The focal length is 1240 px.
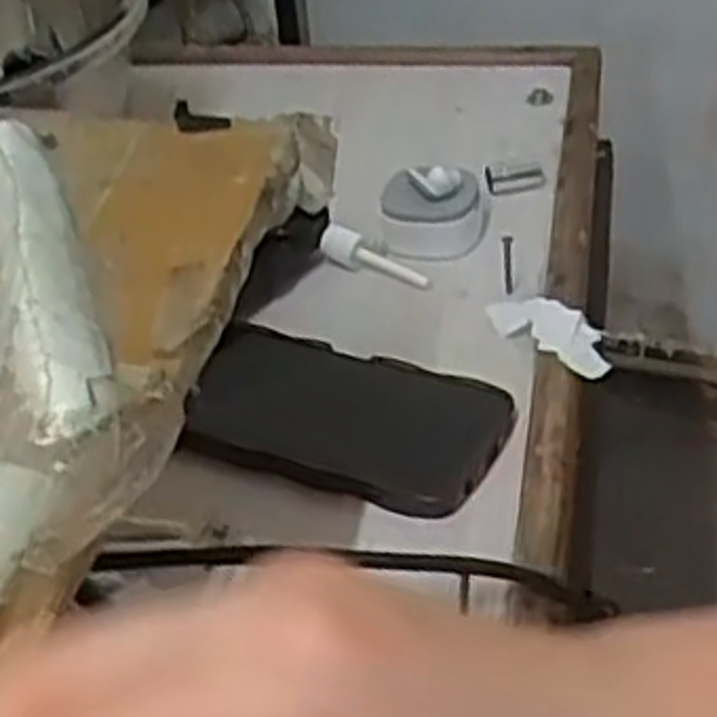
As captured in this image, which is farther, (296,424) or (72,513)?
(296,424)

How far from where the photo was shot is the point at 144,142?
18.42 inches

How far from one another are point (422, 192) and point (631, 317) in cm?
100.6

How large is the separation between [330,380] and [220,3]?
1.134 m

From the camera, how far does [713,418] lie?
1.699 m

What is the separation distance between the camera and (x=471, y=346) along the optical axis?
605 millimetres

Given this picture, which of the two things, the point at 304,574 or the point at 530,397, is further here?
the point at 530,397

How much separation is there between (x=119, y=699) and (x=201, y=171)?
287mm

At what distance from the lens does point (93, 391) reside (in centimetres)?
34.5

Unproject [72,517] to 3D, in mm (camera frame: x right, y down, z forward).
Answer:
(-72, 40, 318)

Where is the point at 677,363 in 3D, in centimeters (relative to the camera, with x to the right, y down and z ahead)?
(43.8, 0.7, 167.2)

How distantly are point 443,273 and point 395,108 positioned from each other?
0.255 meters

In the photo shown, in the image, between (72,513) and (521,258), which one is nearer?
(72,513)

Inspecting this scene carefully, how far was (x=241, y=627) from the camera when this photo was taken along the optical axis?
0.649ft

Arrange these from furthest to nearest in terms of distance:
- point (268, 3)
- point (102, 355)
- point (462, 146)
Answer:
point (268, 3)
point (462, 146)
point (102, 355)

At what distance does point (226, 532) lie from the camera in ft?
1.765

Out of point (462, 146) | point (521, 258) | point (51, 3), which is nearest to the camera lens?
point (521, 258)

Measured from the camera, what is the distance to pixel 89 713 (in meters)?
0.194

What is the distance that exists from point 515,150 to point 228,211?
457mm

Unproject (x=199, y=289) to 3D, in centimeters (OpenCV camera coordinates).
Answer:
(-5.1, -2.2, 40.2)

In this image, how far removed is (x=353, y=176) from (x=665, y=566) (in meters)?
0.777

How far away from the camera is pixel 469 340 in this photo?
0.610 metres

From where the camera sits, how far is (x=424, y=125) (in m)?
0.879
